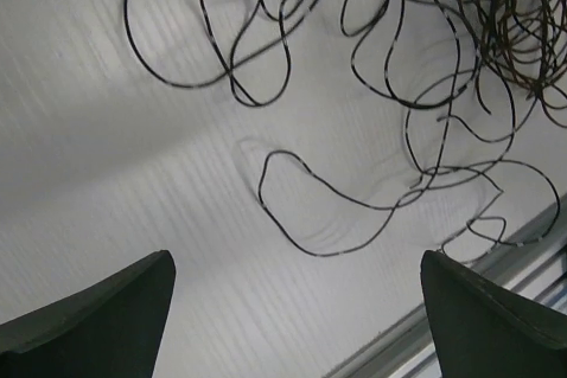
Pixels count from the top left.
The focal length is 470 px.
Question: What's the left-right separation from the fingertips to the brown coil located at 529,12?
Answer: 5.8 in to the right

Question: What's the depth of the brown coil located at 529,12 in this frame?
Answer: ~11.5 in

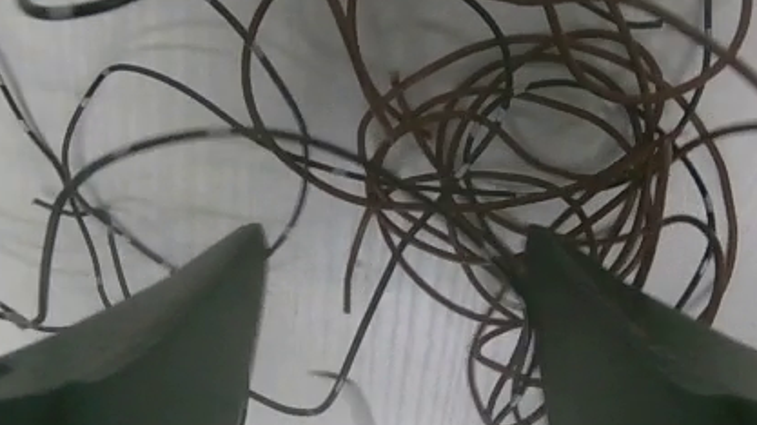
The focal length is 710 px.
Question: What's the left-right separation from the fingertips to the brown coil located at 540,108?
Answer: 1.3 in to the right

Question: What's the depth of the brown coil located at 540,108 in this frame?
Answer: ~6.1 in

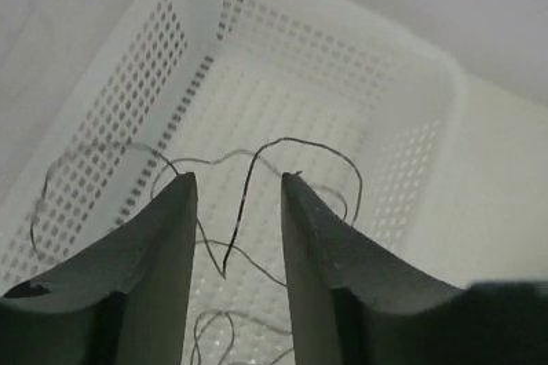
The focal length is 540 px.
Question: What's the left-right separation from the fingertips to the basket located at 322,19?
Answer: 2.7 in to the right

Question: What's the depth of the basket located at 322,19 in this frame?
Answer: ~17.9 in

